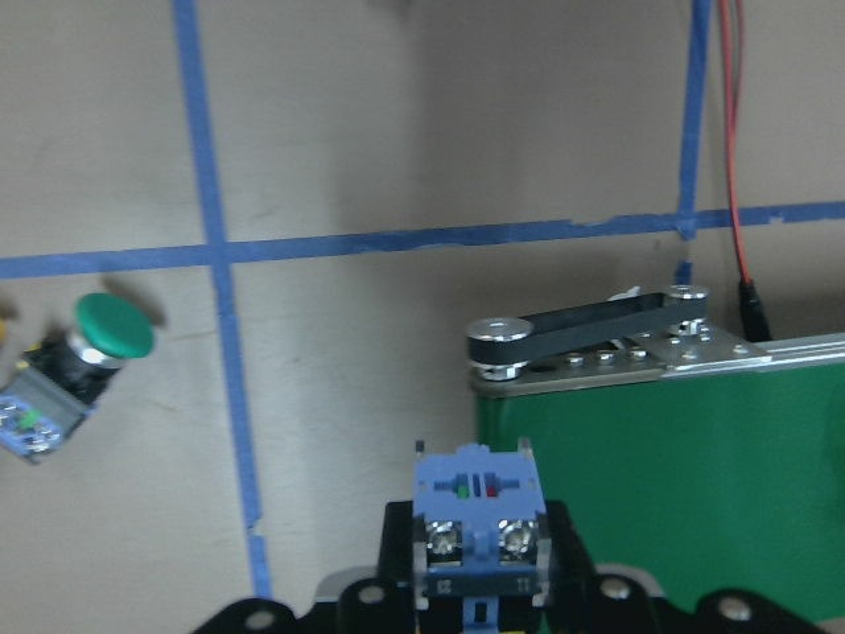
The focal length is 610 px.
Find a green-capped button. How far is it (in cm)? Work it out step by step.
Position in the image: (112, 324)
Endpoints: (79, 325), (149, 325)
Apparent size = 149 − 79 = 70 px
Real size ≈ 3.1 cm
Depth = focal length × real size / apparent size = 610 × 3.1 / 70 = 27.0 cm
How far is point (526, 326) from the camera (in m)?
0.258
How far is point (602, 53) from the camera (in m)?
0.292
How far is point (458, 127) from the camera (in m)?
0.293
